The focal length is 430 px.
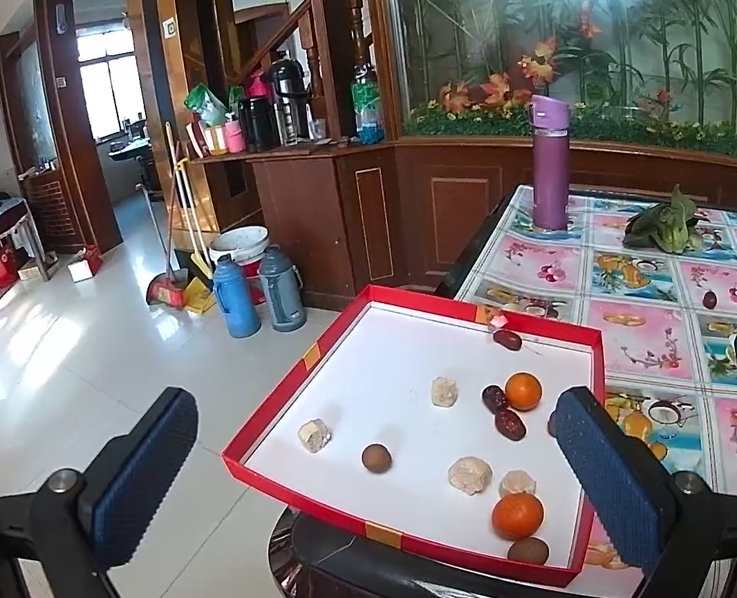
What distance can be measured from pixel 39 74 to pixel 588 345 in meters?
4.343

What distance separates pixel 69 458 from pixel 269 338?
1014mm

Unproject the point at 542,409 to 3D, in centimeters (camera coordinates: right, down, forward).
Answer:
(14.9, 9.8, 33.8)

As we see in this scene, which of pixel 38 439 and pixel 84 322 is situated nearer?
pixel 38 439

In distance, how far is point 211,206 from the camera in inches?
80.15

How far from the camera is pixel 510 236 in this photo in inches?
25.36

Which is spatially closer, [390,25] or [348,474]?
[348,474]

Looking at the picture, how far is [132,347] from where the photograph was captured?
6.078 feet

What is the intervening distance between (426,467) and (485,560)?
0.318 feet

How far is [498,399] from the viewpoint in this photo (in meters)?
0.335

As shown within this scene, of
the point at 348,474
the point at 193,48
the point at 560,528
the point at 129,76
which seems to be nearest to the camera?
the point at 560,528

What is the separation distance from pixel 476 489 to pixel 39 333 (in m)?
2.762

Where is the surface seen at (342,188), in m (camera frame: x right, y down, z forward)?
(-0.101, -0.425, 1.605)

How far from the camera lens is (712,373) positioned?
12.99 inches

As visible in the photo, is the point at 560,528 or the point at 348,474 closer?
the point at 560,528

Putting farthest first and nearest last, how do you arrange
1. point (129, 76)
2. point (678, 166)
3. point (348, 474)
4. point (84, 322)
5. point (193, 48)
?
point (129, 76)
point (84, 322)
point (193, 48)
point (678, 166)
point (348, 474)

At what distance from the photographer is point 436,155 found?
1.522 meters

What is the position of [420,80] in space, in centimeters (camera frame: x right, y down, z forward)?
(20.2, -84.3, 148.3)

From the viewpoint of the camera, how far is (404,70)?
1.471m

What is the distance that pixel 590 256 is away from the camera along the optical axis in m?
0.571

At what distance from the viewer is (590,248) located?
0.593 metres

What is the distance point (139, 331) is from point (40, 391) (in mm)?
639

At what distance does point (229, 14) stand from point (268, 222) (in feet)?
3.925
